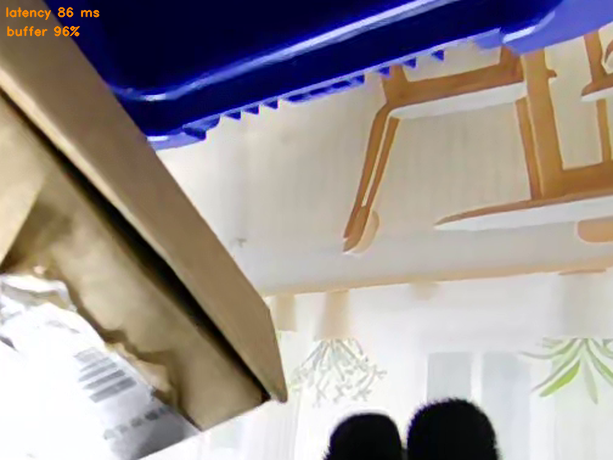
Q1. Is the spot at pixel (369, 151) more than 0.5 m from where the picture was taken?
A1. yes

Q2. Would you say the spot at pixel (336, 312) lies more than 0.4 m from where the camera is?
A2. yes

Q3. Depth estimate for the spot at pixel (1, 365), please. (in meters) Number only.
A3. 0.118

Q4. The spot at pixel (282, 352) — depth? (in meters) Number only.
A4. 0.673

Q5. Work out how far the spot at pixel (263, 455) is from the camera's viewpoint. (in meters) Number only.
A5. 0.634

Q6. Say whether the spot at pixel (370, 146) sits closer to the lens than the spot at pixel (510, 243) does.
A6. no

